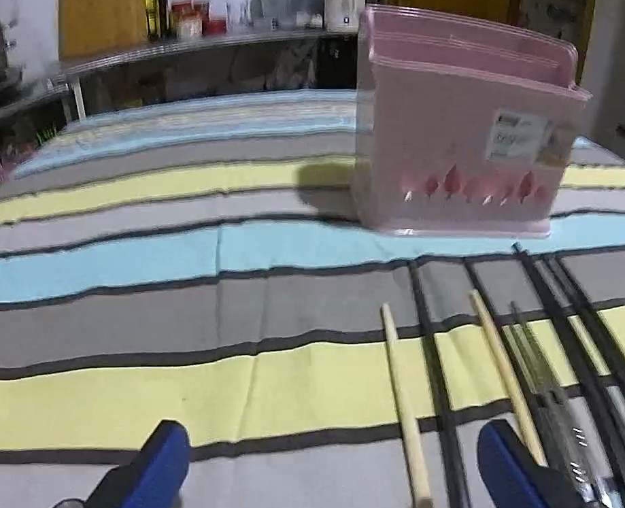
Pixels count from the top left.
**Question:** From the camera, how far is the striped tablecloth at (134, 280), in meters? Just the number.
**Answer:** 0.225

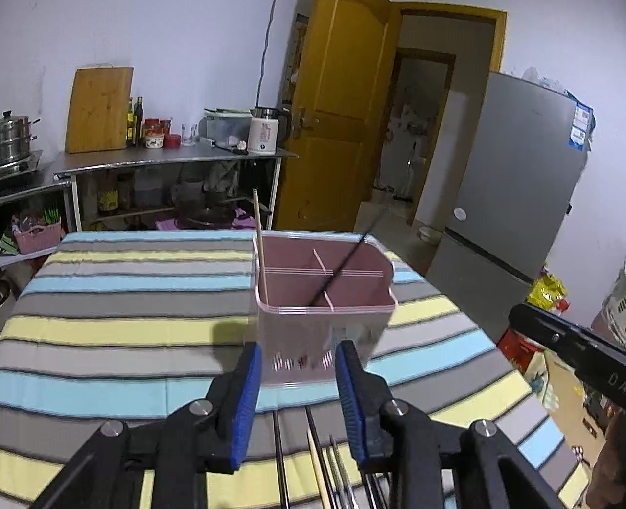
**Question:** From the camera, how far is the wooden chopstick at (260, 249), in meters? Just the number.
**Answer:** 0.282

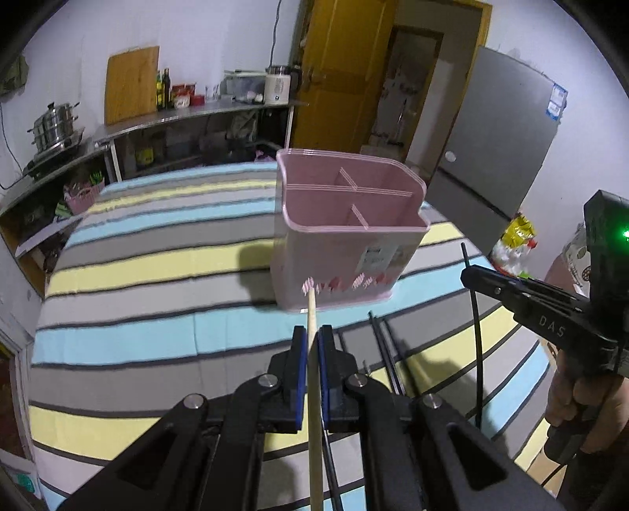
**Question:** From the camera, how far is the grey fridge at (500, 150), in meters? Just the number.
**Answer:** 0.757

